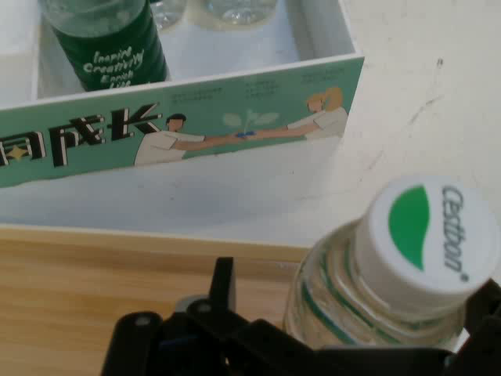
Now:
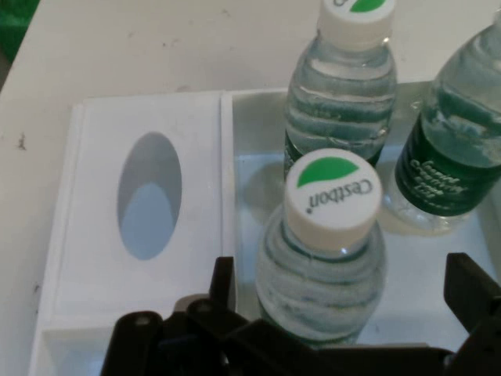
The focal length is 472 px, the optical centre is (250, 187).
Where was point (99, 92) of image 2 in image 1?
out of view
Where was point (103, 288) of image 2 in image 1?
out of view
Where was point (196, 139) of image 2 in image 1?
out of view
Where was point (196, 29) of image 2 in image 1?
out of view
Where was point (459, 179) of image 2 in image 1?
out of view
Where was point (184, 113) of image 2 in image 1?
out of view
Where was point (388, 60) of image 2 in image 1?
out of view
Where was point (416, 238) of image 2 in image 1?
[234, 33]
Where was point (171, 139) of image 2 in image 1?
out of view
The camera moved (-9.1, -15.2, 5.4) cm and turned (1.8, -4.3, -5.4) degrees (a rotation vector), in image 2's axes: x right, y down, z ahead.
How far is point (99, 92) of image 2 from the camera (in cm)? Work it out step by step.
Match in image 1: out of view, so can't triangulate
Estimated depth ≈ 43.5 cm
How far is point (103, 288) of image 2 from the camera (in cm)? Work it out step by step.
Match in image 1: out of view, so can't triangulate
Estimated depth ≈ 25.9 cm
